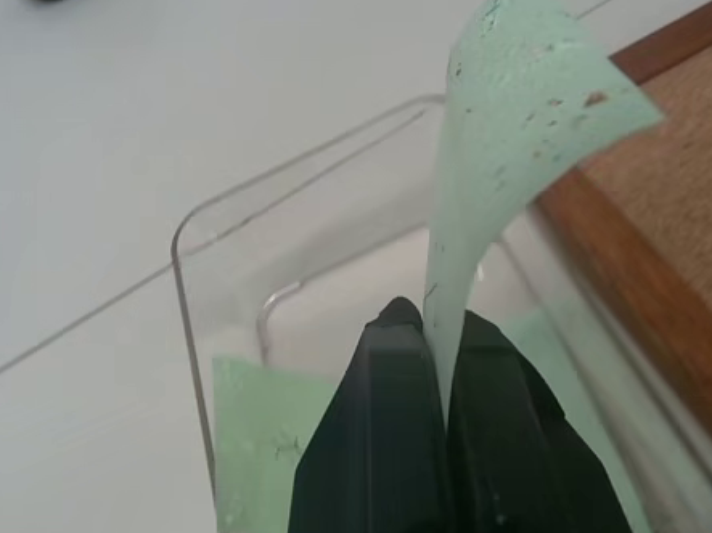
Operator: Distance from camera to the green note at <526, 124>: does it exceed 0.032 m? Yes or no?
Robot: yes
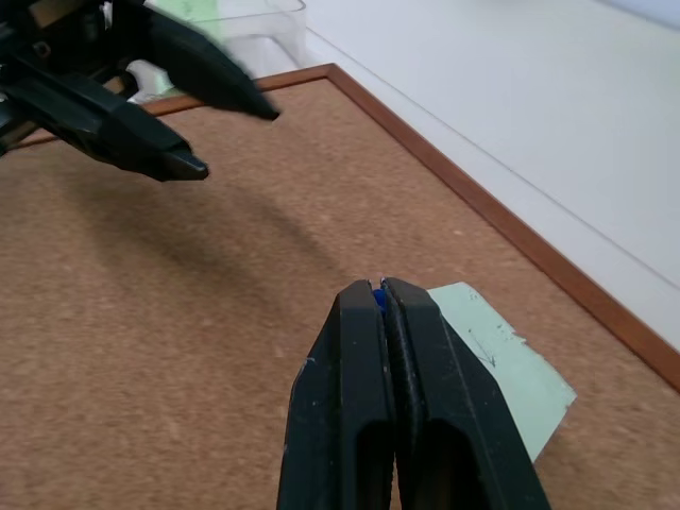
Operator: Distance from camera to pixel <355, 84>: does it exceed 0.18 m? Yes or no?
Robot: yes
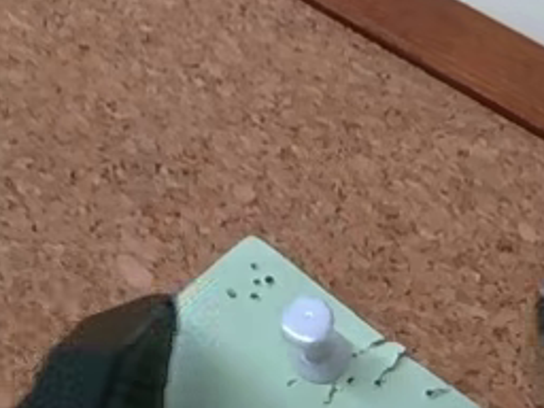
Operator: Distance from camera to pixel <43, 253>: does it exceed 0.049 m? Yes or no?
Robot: yes
